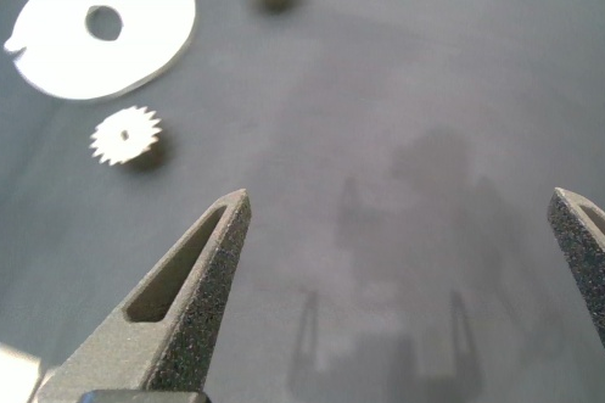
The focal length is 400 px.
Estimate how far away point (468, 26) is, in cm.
33.2
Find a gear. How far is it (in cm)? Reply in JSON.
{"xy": [128, 134], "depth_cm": 29.5}
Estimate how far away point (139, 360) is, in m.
0.07
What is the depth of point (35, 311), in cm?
28.1
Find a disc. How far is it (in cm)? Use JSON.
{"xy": [151, 55], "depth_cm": 32.8}
